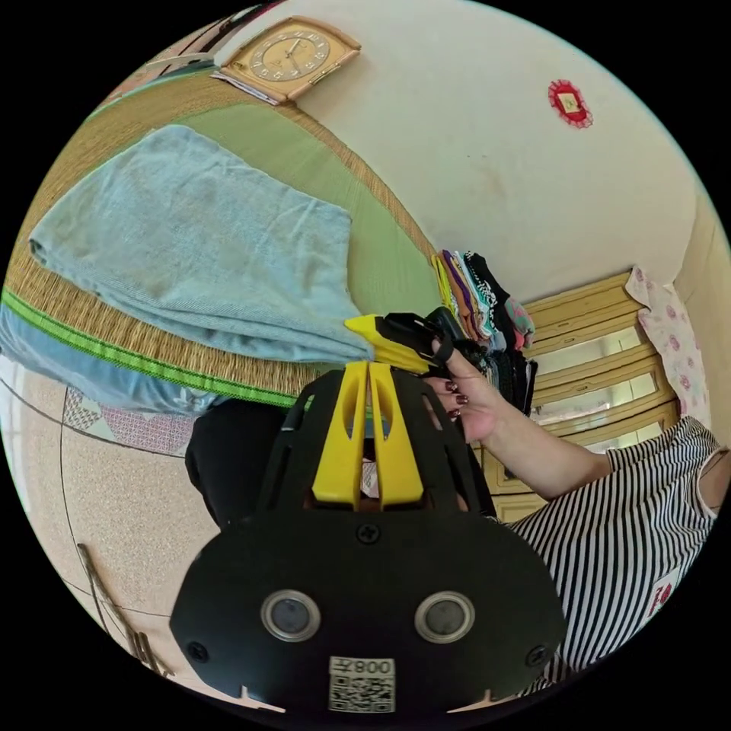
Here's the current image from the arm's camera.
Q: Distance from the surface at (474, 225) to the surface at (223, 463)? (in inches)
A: 62 in.
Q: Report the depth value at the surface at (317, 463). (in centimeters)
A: 7 cm.
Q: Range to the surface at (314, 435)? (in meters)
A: 0.08 m.
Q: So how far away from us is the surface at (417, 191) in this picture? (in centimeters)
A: 90 cm.
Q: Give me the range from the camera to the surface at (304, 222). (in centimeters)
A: 33 cm.
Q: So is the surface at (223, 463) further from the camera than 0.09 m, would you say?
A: Yes.
